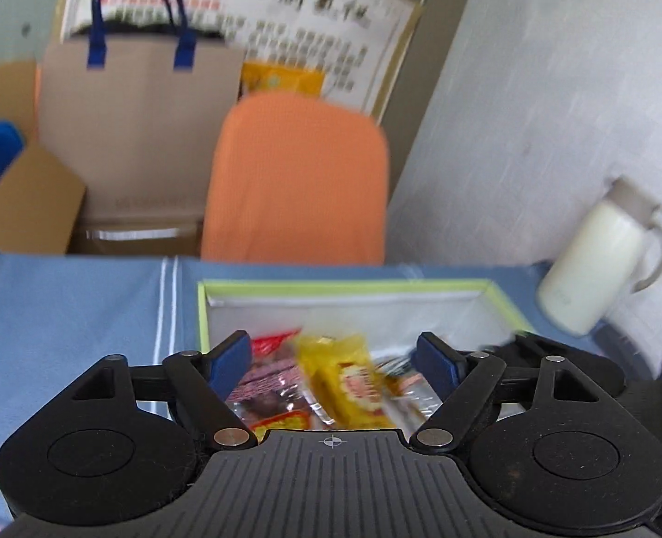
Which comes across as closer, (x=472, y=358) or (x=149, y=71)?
(x=472, y=358)

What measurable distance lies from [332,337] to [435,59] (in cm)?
94.5

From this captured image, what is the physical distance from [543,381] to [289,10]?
3.036 feet

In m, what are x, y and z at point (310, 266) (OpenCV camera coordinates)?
(-0.025, -0.003, 0.422)

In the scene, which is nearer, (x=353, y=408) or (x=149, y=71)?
(x=353, y=408)

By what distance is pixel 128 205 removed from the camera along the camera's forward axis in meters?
0.629

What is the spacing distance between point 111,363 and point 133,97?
2.075 ft

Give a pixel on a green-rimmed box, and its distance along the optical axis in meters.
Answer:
(349, 284), 0.275 meters

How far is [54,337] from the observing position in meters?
0.230

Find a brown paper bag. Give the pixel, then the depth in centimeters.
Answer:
(140, 123), 54.9 centimeters

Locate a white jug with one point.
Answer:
[603, 262]

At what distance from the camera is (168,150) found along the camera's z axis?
0.608 metres

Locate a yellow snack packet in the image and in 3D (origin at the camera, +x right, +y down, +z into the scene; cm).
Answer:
(349,382), at (1.3, 8.1, 23.7)

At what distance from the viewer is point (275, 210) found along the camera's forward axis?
628 millimetres

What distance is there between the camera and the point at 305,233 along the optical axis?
668 millimetres

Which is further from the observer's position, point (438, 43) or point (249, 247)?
point (438, 43)

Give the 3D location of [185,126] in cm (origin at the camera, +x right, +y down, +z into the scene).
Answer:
(-28.9, -27.8, 60.0)

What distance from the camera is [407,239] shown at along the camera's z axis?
108.2cm

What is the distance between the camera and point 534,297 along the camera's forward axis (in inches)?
20.71

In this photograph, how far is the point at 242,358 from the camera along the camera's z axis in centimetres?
12.7

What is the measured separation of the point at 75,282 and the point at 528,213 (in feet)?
2.658
